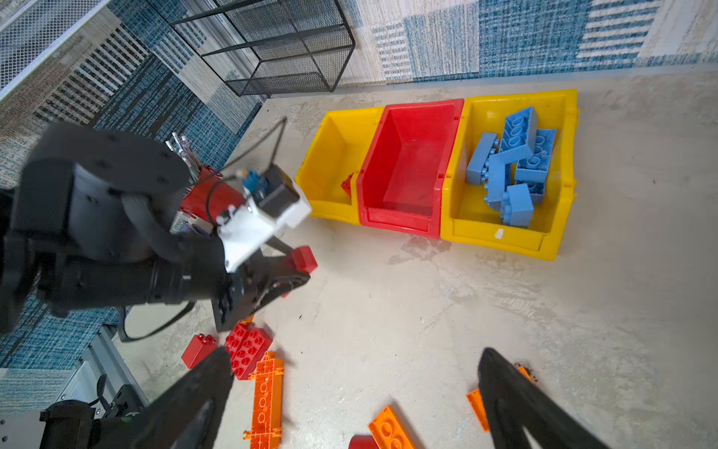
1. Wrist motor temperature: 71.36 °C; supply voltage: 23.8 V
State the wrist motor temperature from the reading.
The wrist motor temperature is 71.36 °C.
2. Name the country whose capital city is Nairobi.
Nairobi is the capital of Kenya.
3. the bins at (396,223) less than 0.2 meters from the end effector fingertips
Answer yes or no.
no
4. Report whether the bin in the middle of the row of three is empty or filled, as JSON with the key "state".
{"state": "empty"}
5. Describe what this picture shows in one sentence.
A robot arm with a black gripper holds a small red piece over a surface with scattered toy bricks and a row of plastic bins, one of which contains blue bricks.
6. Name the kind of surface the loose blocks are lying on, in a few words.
A smooth, mottled grey-beige surface
